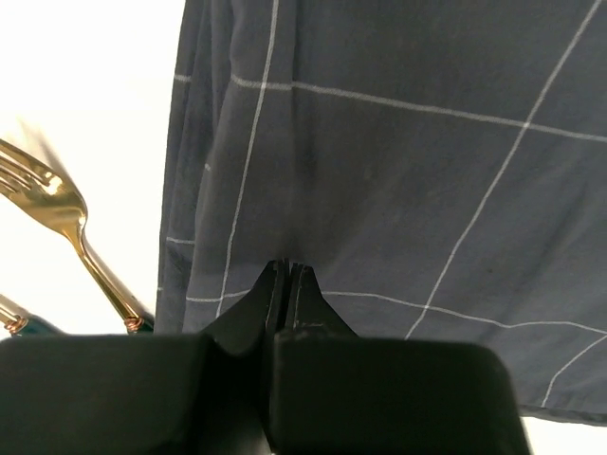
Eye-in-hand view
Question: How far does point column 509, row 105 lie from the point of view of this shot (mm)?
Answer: The depth of point column 509, row 105 is 120 mm.

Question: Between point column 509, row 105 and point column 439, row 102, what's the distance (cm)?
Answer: The direct distance between point column 509, row 105 and point column 439, row 102 works out to 2.4 cm.

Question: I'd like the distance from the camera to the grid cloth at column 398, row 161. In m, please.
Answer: The camera sees the grid cloth at column 398, row 161 at a depth of 0.130 m.

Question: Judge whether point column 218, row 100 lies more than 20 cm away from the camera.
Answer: no

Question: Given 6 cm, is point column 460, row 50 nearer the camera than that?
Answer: no

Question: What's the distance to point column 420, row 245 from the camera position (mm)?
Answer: In camera coordinates, point column 420, row 245 has a depth of 150 mm.

